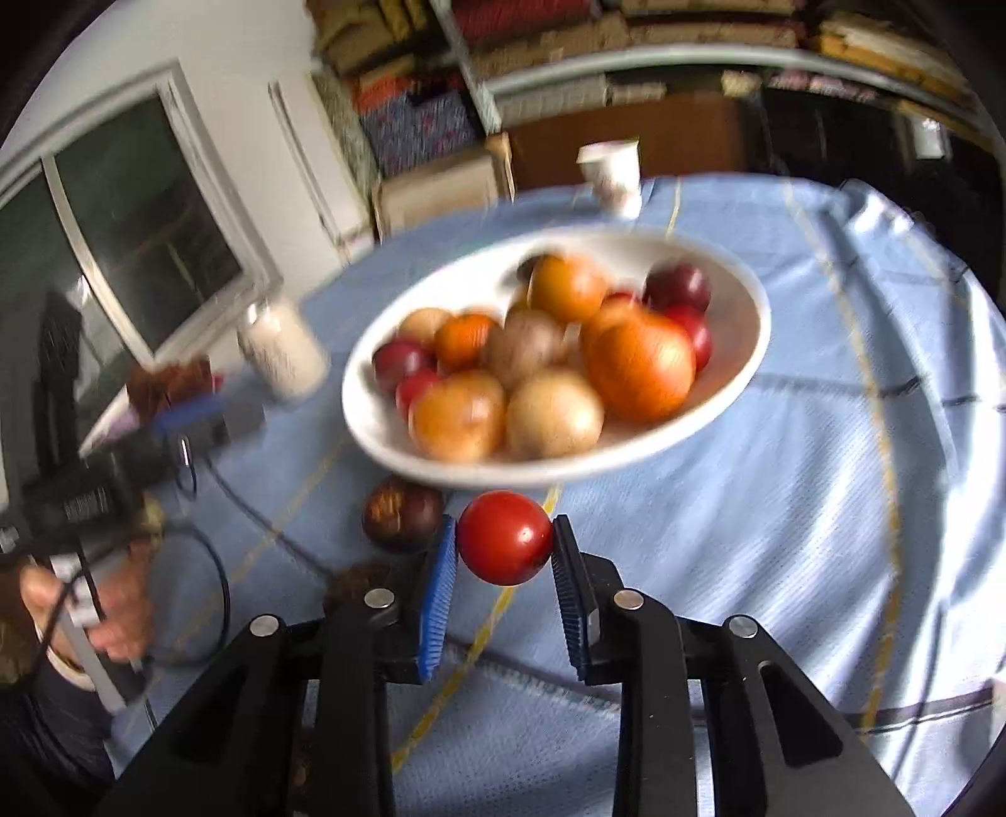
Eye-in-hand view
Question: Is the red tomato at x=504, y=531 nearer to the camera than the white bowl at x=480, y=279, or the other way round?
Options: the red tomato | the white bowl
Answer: the red tomato

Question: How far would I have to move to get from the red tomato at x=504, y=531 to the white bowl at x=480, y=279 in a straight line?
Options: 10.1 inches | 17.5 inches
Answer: 10.1 inches

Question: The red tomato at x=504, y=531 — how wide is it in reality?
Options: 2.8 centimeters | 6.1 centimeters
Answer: 2.8 centimeters

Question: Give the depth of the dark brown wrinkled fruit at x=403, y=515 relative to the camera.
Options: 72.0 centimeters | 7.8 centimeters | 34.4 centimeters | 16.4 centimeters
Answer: 16.4 centimeters

